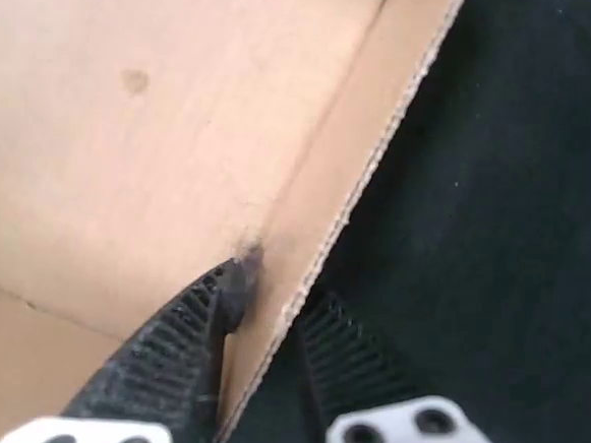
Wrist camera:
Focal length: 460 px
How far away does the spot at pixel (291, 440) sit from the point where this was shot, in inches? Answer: 5.7 in.
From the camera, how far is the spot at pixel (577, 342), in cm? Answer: 15.0 cm.
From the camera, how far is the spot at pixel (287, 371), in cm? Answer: 14.1 cm.
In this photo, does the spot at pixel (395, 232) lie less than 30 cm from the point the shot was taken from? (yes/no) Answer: Yes.
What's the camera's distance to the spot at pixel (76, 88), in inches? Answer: 4.8 in.
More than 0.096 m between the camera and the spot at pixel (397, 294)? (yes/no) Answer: Yes.
